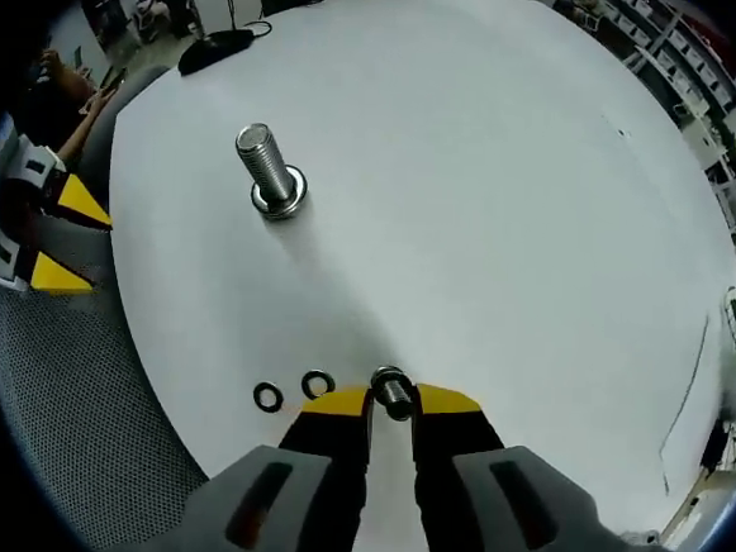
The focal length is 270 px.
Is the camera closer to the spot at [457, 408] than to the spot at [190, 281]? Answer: Yes.
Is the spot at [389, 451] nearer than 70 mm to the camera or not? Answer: No.
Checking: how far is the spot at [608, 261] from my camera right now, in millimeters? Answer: 163 mm.
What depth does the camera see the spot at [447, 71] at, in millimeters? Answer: 208 mm.
